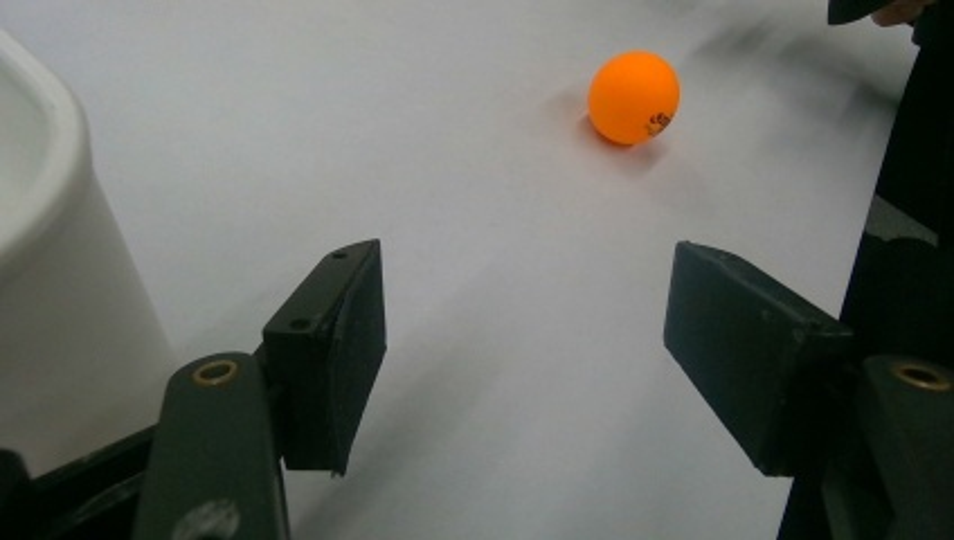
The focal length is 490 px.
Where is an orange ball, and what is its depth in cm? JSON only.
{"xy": [633, 86], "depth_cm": 20.7}
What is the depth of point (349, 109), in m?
0.206
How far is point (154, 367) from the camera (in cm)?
12.0
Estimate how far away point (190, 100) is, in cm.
18.9
